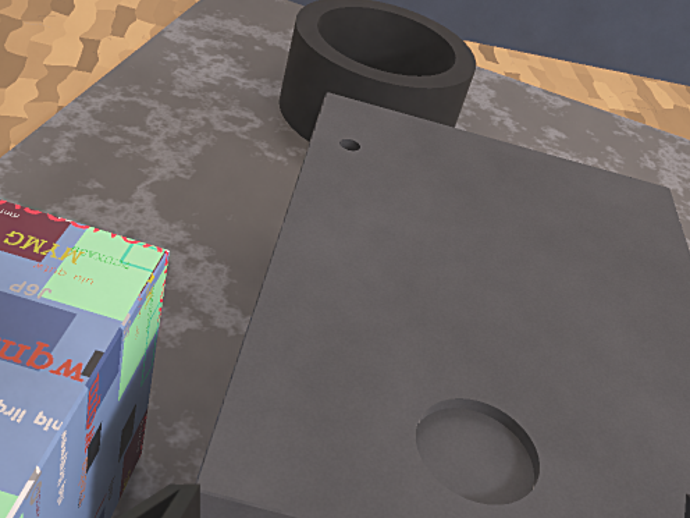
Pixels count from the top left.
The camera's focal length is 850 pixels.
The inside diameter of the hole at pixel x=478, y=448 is 32 millimeters.
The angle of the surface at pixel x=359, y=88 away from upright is 0°.
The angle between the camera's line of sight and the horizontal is 38°.
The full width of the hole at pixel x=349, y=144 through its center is 8 millimeters.
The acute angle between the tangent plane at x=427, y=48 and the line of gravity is 0°.
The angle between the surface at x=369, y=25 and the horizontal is 90°.
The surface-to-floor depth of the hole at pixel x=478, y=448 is 4 millimeters.
